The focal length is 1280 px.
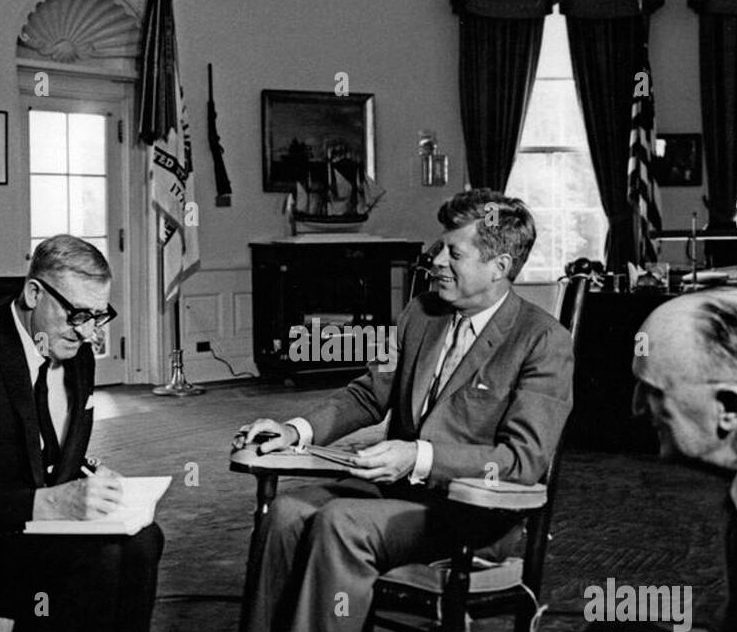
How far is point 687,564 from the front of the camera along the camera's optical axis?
4.74 m

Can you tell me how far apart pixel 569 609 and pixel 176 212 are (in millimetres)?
5847

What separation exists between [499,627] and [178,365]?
19.2 ft

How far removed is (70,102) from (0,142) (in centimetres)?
100

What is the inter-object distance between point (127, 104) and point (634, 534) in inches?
235

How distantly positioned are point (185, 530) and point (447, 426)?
2.39m

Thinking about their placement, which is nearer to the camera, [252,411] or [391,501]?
[391,501]

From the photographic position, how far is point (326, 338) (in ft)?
33.5

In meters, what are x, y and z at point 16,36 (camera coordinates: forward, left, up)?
(8.72, 2.37, 1.88)

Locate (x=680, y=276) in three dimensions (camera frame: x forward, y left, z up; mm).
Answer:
(7569, -1826, 228)

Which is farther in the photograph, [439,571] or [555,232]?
[555,232]

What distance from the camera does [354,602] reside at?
276 centimetres

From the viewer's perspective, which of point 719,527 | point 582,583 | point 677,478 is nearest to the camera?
point 582,583

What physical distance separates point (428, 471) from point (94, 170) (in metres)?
7.30

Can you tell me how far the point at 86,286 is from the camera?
2.90 meters

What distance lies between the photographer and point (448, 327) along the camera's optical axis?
3.36 meters

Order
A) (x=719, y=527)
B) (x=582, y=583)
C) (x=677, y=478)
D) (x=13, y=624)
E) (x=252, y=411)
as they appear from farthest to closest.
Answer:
1. (x=252, y=411)
2. (x=677, y=478)
3. (x=719, y=527)
4. (x=582, y=583)
5. (x=13, y=624)

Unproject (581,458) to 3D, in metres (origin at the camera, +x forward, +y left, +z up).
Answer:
(6.98, -1.16, -0.78)

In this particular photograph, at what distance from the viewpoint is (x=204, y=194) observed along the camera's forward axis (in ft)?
33.1

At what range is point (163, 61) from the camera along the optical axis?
31.1 ft

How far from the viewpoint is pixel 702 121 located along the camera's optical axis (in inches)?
415

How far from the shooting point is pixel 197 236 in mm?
9716

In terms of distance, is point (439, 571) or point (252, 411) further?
point (252, 411)
